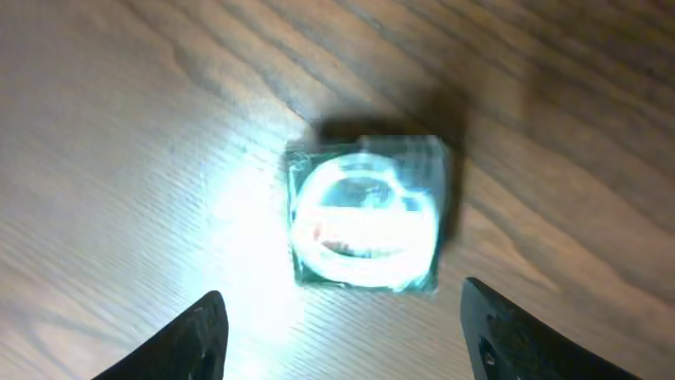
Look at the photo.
Distance from the claw tips to the teal packet near (369, 186) is estimated at 0.05 metres.
